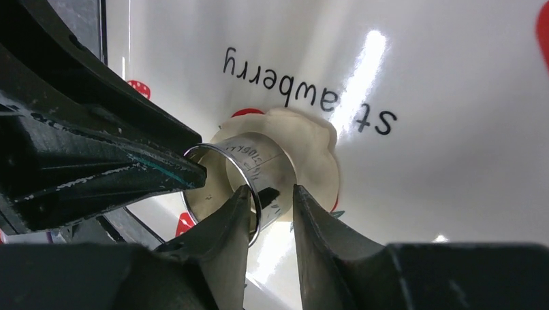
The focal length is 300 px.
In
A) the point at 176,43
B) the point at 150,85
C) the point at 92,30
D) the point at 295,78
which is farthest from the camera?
the point at 92,30

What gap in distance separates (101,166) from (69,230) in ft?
1.186

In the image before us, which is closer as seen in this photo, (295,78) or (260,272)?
(295,78)

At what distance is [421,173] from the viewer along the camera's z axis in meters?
0.129

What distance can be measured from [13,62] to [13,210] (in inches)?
2.36

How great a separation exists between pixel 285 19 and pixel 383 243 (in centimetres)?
12.4

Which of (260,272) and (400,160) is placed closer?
(400,160)

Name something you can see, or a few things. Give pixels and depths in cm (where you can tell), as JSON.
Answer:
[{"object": "ring", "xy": [259, 160]}, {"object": "dough", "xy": [314, 145], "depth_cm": 15.4}]

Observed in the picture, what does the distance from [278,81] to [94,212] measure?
0.114 meters

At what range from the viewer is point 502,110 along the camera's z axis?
107 mm

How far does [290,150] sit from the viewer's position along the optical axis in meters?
0.162

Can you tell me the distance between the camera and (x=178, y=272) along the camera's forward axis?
0.148ft

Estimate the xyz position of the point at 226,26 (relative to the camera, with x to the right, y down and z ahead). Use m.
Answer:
(-0.028, -0.076, 0.173)

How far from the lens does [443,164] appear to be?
12.3 centimetres

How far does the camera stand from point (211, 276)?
0.056 m

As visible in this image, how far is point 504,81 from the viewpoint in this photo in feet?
0.345

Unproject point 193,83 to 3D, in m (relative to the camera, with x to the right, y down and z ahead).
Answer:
(-0.056, -0.049, 0.201)

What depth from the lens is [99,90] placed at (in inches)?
5.31
